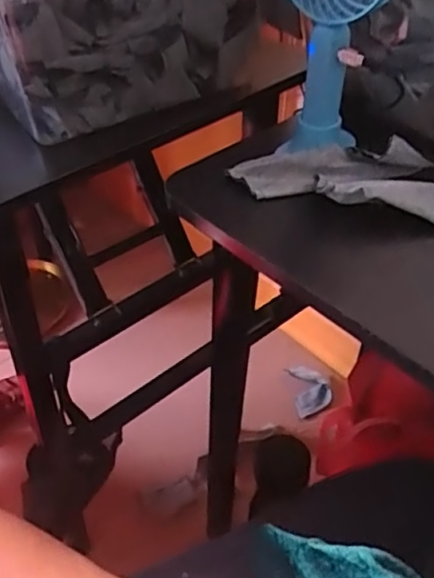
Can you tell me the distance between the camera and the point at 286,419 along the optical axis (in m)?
1.287

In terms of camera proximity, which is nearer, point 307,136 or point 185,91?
point 307,136

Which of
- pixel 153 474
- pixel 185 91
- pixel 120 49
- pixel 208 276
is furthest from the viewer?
pixel 153 474

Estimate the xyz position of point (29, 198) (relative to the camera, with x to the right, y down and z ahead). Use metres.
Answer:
(-0.167, -0.081, 0.538)

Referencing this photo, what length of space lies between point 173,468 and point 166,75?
77.4 centimetres

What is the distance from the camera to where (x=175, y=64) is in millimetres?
600

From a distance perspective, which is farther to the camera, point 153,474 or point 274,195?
point 153,474

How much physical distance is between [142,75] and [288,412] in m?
0.876

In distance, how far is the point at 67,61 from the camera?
533mm

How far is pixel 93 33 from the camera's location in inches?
21.13

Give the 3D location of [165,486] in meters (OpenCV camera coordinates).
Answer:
(-0.096, 0.368, 1.151)

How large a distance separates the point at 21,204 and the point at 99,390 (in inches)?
18.83

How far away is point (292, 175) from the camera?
0.541m

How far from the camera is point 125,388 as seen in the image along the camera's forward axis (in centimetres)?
95.5

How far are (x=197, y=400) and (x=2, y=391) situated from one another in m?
0.449

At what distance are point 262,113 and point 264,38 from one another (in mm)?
84

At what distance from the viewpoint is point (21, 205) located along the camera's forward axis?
1.728ft

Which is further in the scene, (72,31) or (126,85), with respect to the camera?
(126,85)

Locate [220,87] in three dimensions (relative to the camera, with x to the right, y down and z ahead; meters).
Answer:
(0.004, -0.214, 0.654)

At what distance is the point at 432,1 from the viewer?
59.8cm

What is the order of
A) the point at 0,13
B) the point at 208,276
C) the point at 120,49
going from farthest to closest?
the point at 208,276
the point at 120,49
the point at 0,13

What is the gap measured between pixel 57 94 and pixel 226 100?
18.9cm

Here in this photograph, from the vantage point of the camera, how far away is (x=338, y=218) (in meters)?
0.512
